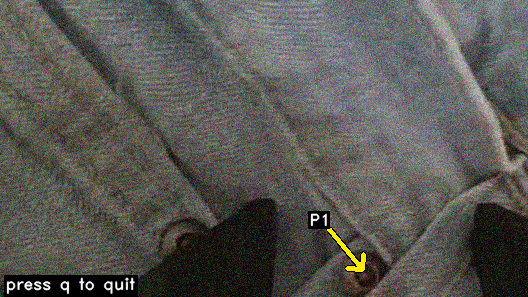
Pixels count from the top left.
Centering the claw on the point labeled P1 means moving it 0.2 centimeters left and 0.8 centimeters down.
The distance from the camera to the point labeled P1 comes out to 10.8 centimeters.
